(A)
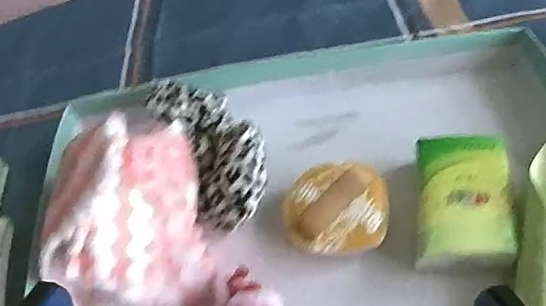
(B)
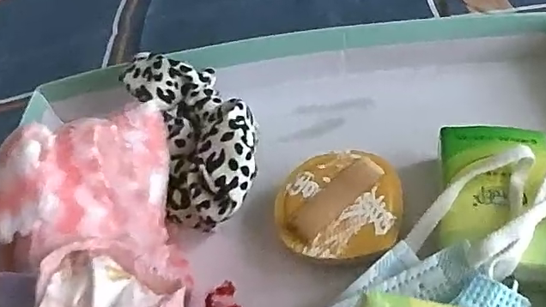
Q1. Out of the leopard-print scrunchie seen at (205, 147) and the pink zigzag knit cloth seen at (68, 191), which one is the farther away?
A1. the leopard-print scrunchie

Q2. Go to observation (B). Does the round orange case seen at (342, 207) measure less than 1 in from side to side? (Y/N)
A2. N

